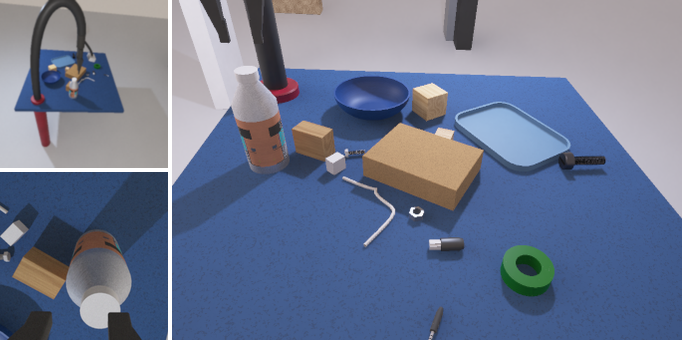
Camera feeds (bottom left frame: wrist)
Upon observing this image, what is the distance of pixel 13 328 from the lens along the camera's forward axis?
0.366 m

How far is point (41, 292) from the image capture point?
291mm

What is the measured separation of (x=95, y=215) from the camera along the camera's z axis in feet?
1.010

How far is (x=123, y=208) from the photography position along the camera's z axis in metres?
0.303

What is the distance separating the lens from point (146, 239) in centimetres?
31.5

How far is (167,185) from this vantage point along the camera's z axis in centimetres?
29.2

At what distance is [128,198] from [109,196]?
0.024m

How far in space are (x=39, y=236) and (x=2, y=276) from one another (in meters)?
0.084

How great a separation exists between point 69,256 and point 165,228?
140mm

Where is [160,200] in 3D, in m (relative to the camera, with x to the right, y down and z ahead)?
(0.102, -0.074, 0.298)

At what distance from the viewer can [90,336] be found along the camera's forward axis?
1.199 feet

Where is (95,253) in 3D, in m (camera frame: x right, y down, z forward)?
(0.010, -0.003, 0.205)

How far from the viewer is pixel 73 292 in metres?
0.202

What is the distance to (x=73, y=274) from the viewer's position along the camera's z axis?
0.204m

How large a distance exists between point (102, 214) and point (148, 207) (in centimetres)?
6.2

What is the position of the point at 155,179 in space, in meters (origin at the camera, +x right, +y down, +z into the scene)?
(0.092, -0.100, 0.291)
